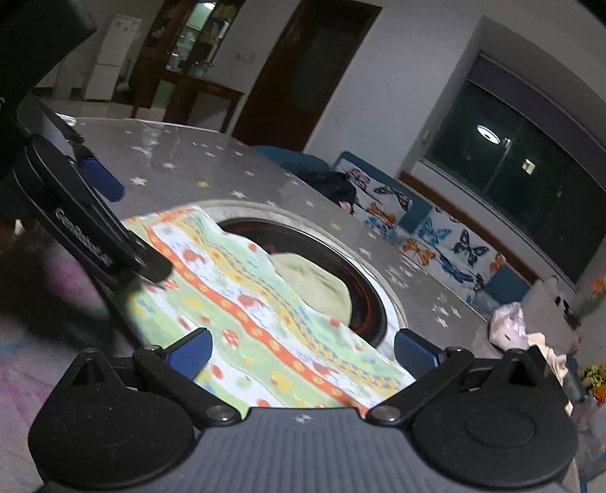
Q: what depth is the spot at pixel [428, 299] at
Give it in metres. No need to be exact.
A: 0.44
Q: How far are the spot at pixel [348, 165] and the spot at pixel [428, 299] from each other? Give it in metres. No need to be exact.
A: 1.65
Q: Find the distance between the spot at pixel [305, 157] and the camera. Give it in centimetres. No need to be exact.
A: 176
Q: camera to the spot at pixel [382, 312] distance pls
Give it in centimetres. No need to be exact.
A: 34
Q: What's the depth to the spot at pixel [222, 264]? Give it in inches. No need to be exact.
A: 9
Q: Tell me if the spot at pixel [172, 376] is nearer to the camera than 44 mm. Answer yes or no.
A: no
